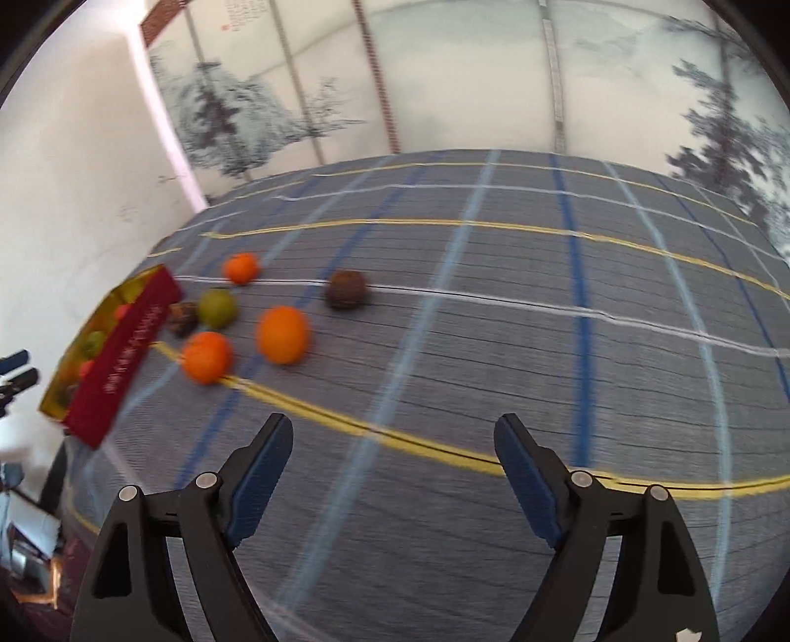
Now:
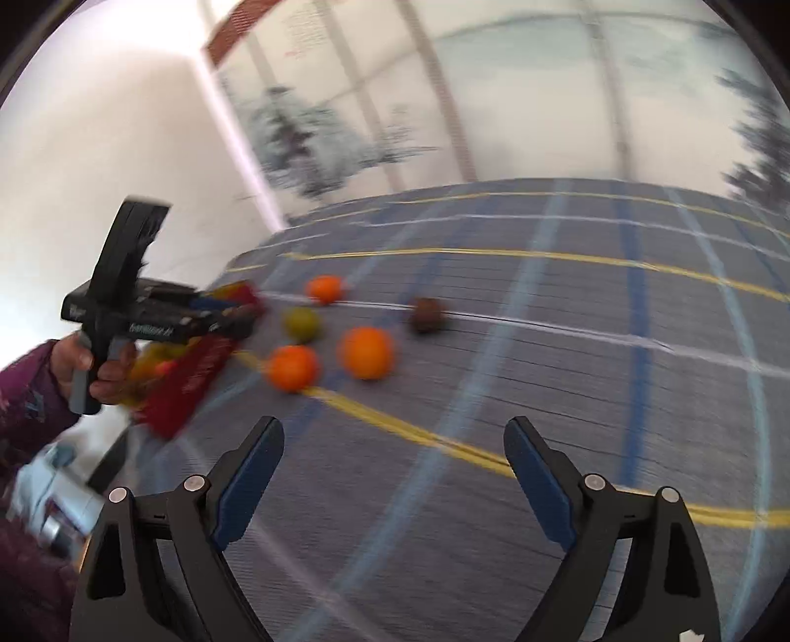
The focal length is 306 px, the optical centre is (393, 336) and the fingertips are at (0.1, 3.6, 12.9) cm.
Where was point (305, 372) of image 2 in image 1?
[221, 360]
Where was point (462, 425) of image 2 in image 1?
[395, 410]
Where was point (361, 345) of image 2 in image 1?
[279, 327]
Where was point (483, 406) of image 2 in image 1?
[416, 388]
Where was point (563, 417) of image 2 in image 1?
[508, 395]
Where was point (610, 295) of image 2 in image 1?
[549, 264]
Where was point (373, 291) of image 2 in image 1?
[293, 267]
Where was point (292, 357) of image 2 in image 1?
[208, 345]
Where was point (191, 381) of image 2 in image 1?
[111, 380]
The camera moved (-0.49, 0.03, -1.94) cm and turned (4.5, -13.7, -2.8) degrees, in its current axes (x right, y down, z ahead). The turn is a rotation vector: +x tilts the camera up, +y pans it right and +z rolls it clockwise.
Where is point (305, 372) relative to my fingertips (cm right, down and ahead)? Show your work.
Match in image 1: (221, 360)
Lens distortion: too large to triangulate
Depth by eye ~ 23.0 cm
Right of the camera ~ -6.9 cm
Down from the camera ~ 2.8 cm
Offset = (right, down, depth) - fingertips = (-6.9, 2.8, 23.0) - (0.1, 3.6, 12.9) = (-7.0, -0.8, 10.1) cm
Between the fingers? no
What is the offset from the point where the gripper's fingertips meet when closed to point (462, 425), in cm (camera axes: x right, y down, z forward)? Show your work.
Match in image 1: (395, 410)
Lens distortion: too large to triangulate
Depth by eye ~ 17.0 cm
Right of the camera ~ 4.0 cm
Down from the camera ~ 5.2 cm
Offset = (right, down, depth) - fingertips = (4.0, 5.2, 17.0) - (0.1, 3.6, 12.9) = (3.9, 1.6, 4.1) cm
Between the fingers? no
